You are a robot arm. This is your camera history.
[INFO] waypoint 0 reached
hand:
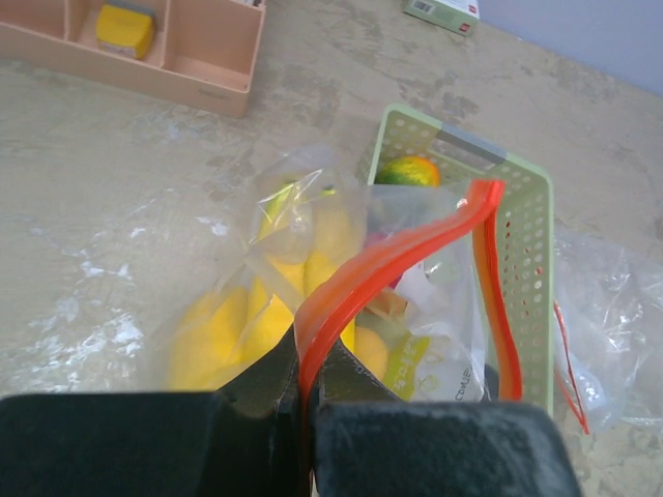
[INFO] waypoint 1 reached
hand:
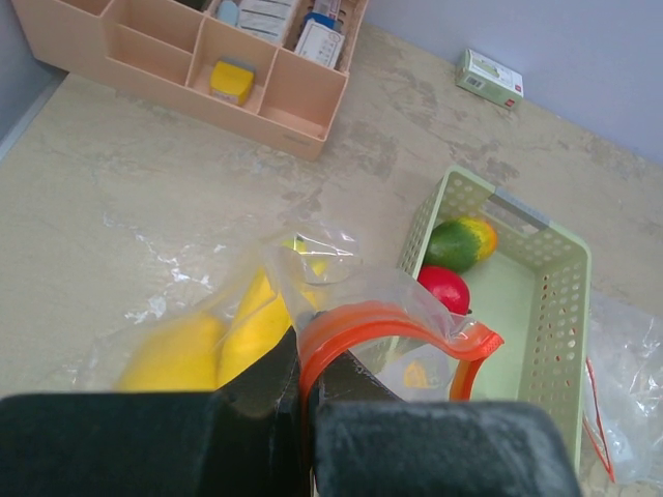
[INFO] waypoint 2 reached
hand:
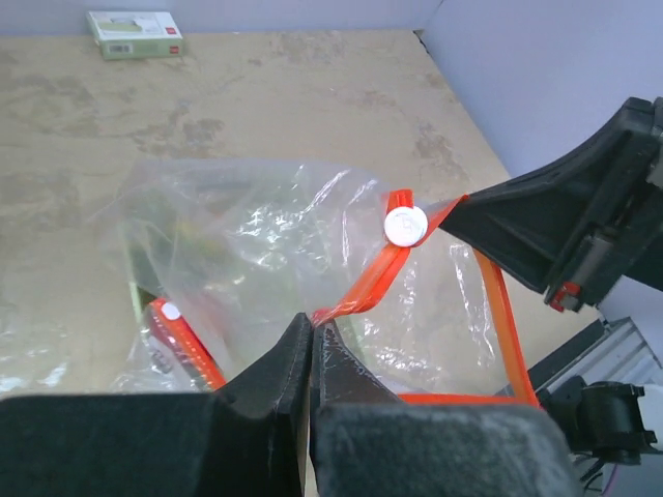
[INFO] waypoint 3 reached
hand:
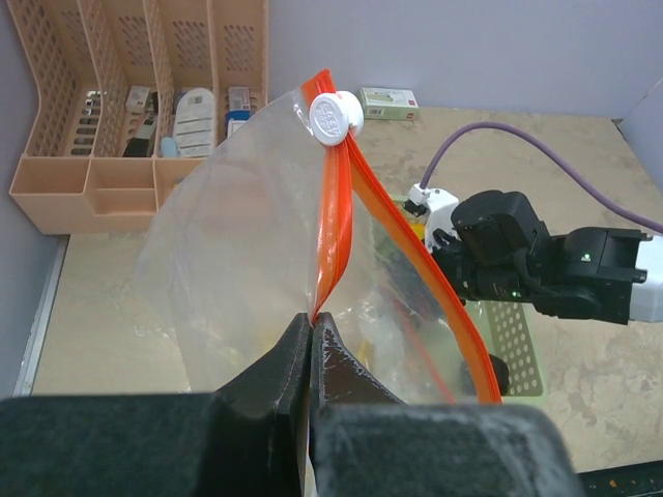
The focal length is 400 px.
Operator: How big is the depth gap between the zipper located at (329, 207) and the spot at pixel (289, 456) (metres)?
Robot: 0.066 m.
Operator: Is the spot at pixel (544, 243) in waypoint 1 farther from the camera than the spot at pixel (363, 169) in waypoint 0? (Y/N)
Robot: Y.
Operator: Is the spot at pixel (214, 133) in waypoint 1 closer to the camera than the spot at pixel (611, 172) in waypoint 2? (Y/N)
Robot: N.
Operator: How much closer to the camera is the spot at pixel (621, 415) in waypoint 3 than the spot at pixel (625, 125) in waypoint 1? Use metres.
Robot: 0.165 m.
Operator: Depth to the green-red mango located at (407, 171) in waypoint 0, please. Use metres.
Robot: 0.413 m.
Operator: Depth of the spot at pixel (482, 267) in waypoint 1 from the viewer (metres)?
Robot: 0.521 m.
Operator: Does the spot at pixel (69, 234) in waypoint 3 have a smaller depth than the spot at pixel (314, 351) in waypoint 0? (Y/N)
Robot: N.
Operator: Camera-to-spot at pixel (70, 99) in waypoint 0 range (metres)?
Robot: 0.379 m.
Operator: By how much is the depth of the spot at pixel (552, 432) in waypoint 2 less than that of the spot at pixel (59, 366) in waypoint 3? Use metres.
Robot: 0.449 m.
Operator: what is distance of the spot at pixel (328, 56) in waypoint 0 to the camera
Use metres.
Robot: 0.507 m.
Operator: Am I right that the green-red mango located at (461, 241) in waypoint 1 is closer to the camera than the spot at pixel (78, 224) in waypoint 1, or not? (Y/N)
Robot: N.
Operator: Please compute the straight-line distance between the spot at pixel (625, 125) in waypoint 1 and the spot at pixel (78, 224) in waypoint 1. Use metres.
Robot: 0.875 m.
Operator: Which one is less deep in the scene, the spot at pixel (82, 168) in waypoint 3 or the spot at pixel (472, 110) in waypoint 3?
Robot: The spot at pixel (82, 168) in waypoint 3.
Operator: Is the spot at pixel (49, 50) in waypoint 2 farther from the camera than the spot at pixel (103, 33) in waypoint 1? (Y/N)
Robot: Y.
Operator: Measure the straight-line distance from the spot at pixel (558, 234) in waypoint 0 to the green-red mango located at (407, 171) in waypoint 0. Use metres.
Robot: 0.267 m.
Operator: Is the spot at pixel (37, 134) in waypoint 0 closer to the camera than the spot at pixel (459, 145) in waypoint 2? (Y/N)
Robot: Y.
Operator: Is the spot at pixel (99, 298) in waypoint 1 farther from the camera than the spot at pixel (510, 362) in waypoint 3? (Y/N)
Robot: N.
